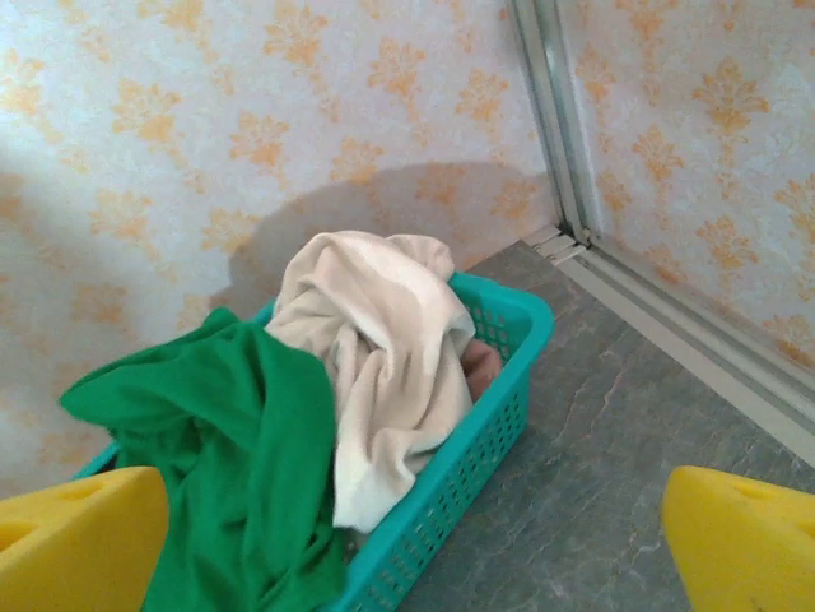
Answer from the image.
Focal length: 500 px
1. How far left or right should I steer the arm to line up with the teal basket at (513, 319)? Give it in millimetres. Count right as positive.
69
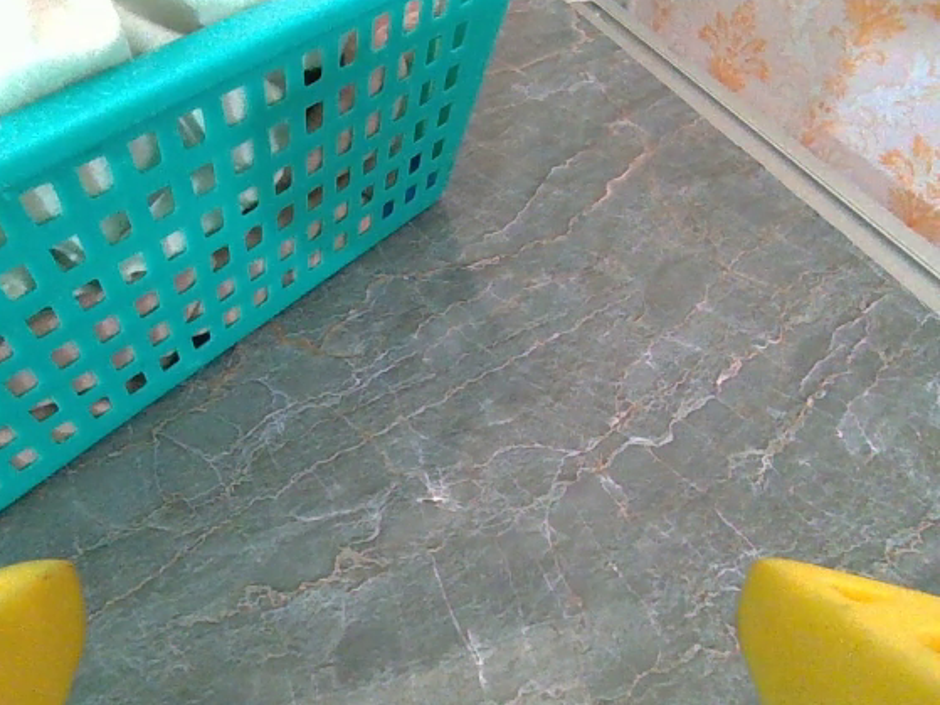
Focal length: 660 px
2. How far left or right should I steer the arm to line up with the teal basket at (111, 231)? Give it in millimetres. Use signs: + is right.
-59
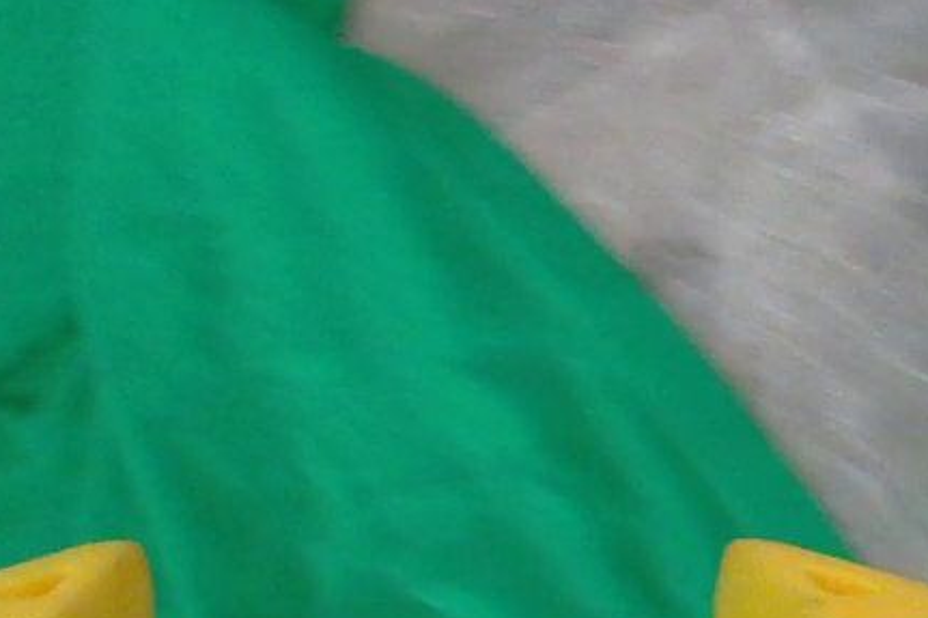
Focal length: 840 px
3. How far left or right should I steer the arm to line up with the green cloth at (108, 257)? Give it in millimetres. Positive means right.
-104
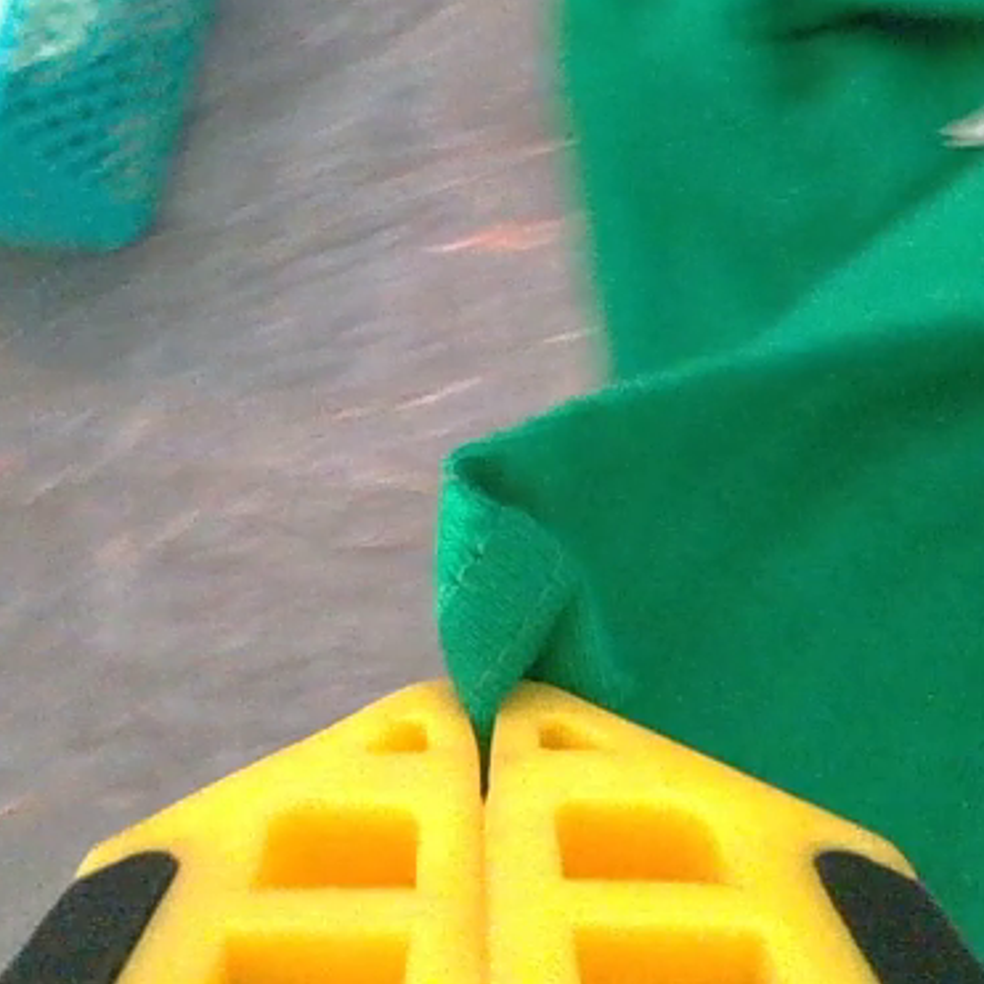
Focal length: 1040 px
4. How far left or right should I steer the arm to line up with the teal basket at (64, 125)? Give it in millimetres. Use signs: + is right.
-148
